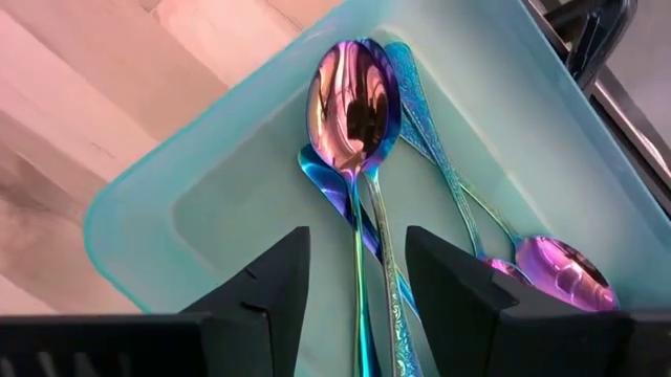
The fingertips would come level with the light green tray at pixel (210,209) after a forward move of 0.064 meters.
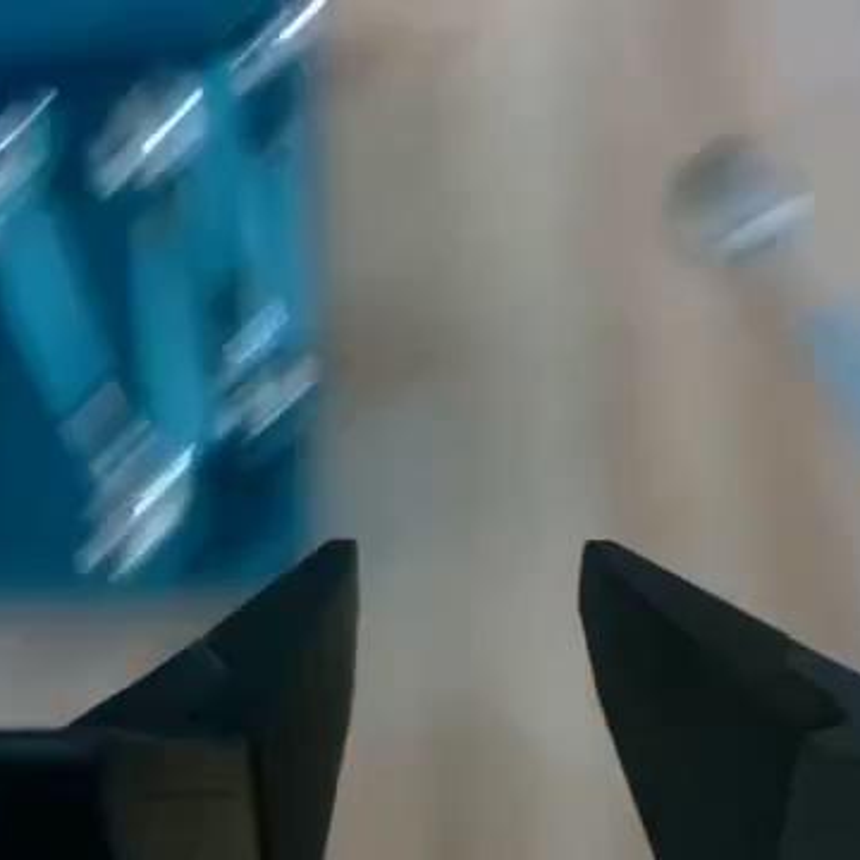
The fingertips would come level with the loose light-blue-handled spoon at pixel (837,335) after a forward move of 0.145 meters.
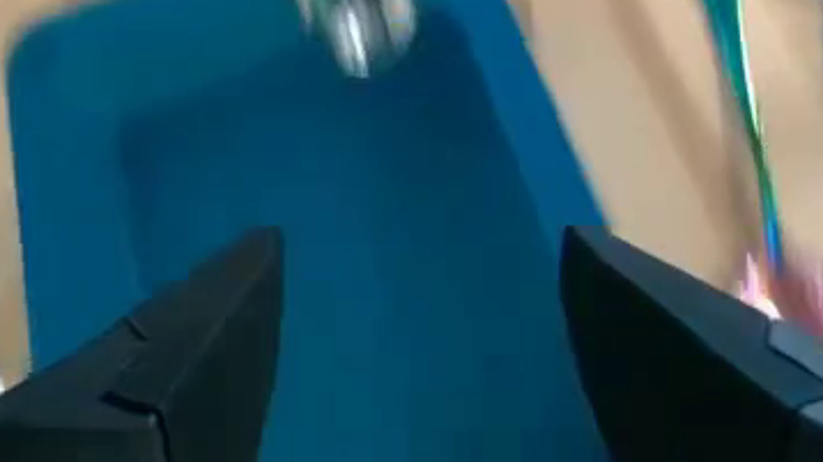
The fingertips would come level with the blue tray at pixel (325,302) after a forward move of 0.156 meters.
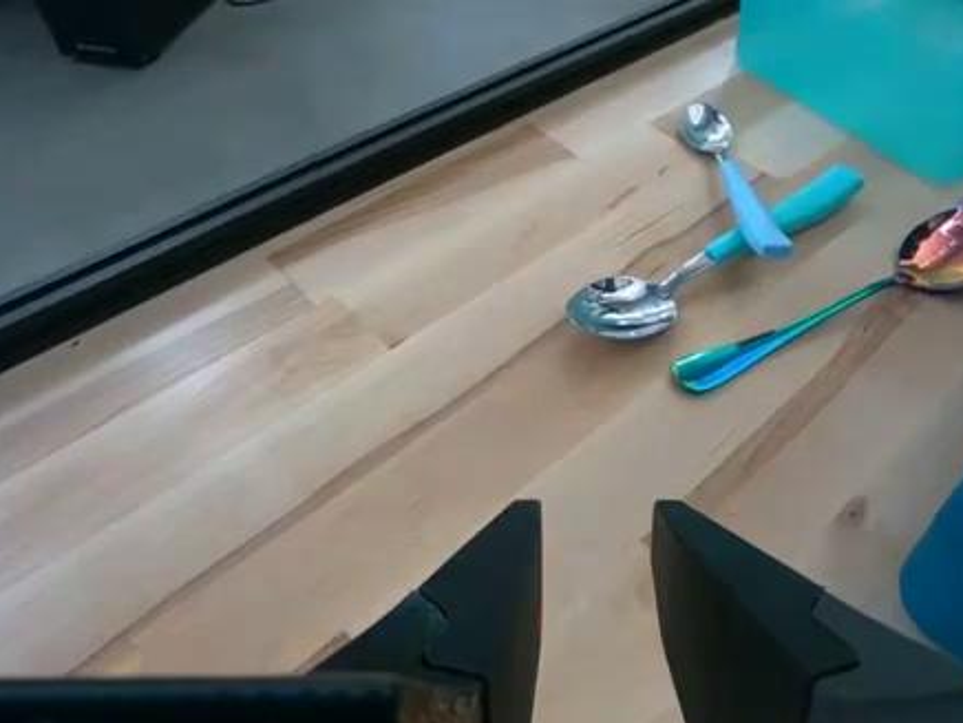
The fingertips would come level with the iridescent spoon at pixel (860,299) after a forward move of 0.233 meters.
